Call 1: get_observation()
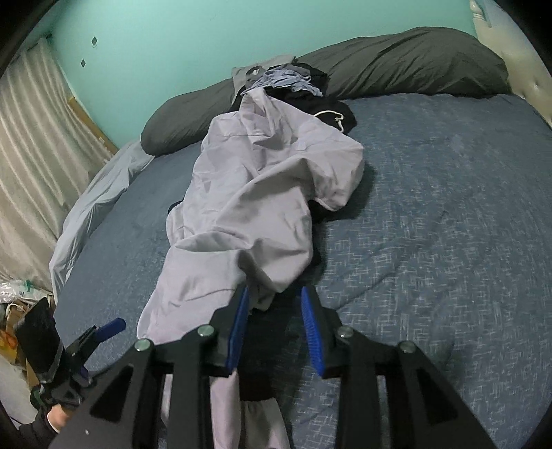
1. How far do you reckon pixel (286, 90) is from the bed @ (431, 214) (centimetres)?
49.8
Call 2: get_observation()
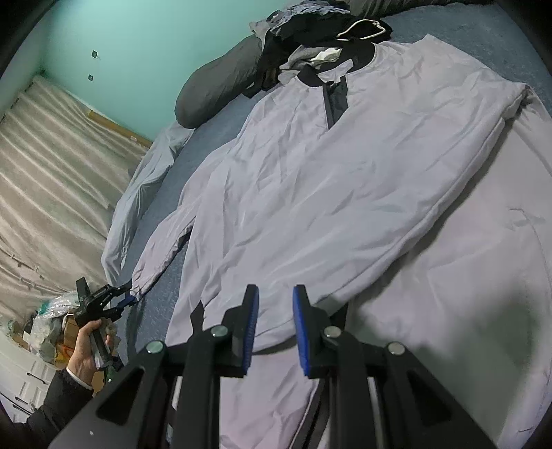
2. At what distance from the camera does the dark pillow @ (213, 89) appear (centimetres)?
77.7
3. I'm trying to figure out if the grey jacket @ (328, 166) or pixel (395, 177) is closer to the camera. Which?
pixel (395, 177)
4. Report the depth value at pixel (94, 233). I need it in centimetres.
104.0
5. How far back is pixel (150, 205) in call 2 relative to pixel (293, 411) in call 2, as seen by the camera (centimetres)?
76.4
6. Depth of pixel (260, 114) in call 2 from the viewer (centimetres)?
37.2
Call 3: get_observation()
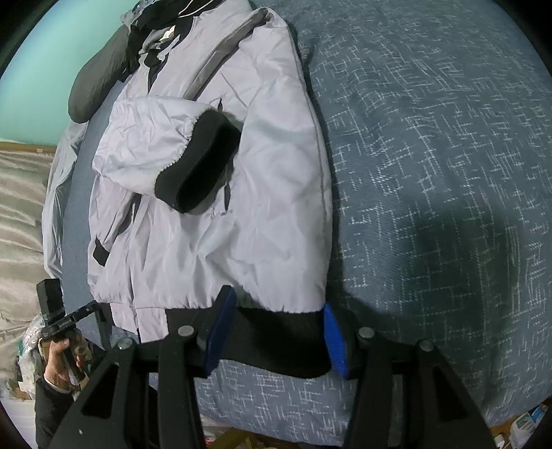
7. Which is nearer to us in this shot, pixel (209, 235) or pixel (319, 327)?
pixel (319, 327)
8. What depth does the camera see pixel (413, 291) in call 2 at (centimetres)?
11.1
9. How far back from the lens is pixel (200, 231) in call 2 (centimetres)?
30.8
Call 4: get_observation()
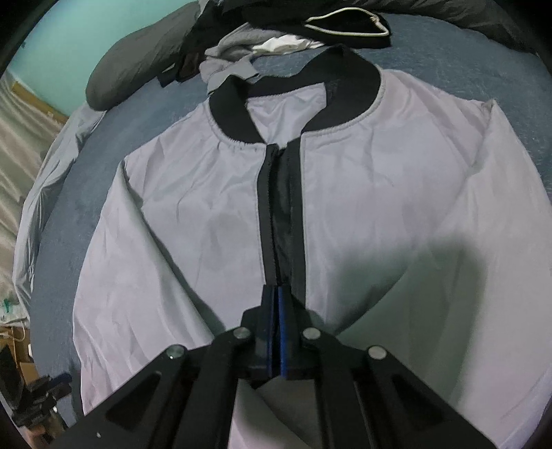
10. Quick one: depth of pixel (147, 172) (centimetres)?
18.5
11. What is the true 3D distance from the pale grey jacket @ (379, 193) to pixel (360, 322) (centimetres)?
6.9
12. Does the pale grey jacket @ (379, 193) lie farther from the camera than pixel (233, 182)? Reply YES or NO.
NO
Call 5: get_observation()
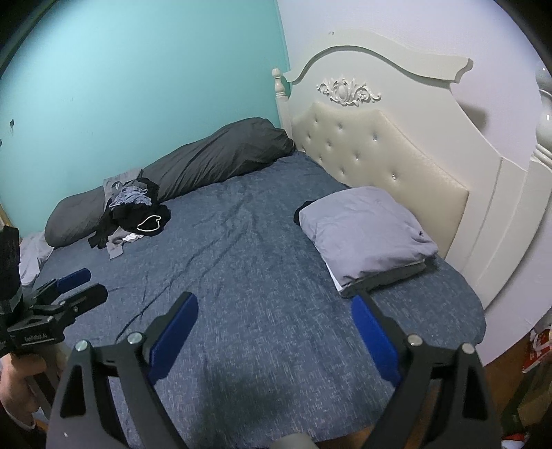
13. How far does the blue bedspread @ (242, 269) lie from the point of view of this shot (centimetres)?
60.2
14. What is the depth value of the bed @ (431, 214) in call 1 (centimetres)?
24.7
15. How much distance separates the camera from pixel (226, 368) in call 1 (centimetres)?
6.4
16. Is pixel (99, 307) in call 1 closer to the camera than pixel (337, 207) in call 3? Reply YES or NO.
NO
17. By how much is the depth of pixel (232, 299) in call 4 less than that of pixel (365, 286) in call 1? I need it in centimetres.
11.5
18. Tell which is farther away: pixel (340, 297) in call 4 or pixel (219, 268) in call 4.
pixel (219, 268) in call 4
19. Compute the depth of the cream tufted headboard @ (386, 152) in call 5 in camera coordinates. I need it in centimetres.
54.5
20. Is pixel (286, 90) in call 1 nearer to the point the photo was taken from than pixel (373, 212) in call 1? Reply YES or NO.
NO
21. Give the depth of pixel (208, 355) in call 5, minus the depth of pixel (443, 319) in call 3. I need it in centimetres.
32.2
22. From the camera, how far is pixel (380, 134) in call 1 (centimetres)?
41.4
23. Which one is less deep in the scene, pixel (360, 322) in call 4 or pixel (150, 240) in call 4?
pixel (360, 322) in call 4
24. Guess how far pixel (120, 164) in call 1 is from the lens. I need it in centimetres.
106.8
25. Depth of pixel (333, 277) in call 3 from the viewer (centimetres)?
12.7
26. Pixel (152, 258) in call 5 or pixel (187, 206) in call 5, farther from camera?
pixel (187, 206) in call 5
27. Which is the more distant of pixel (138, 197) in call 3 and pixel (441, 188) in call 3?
pixel (138, 197) in call 3
